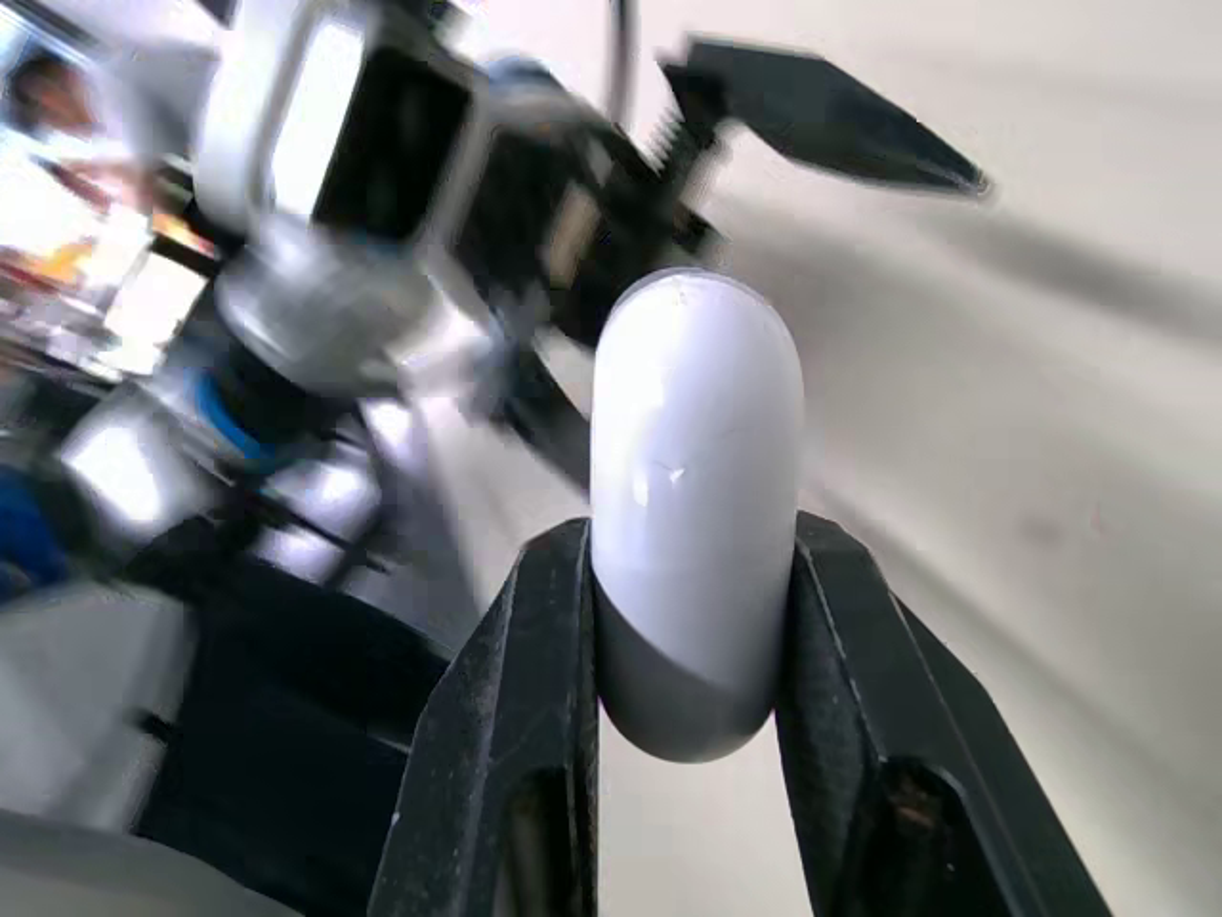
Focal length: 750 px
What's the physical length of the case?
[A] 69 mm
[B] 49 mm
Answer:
[B]
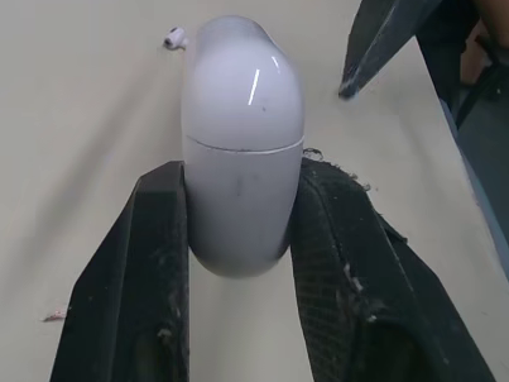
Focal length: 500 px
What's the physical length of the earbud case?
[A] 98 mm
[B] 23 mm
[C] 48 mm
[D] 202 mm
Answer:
[C]
